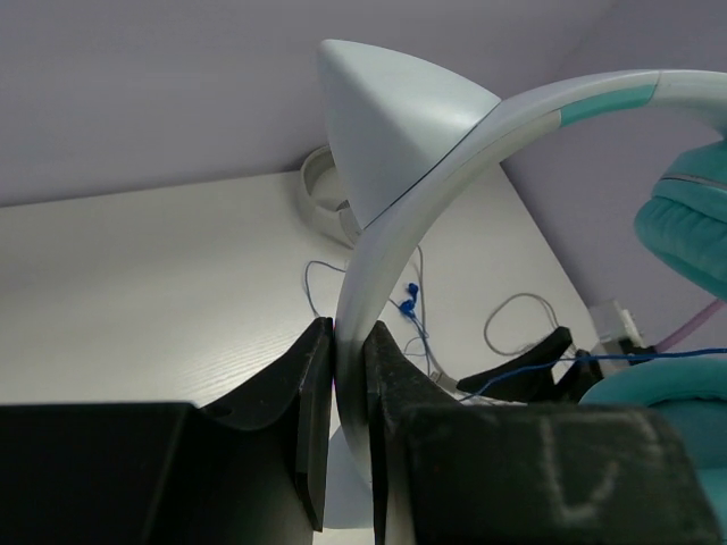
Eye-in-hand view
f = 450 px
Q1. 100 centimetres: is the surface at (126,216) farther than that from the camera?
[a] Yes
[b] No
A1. [b]

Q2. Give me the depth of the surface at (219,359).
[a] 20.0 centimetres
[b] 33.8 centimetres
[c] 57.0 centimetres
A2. [c]

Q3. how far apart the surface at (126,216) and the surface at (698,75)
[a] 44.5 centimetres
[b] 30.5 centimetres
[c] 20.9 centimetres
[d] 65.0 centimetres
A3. [d]

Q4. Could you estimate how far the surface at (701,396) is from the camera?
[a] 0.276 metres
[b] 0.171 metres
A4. [b]

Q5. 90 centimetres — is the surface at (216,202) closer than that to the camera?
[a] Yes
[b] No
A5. [a]

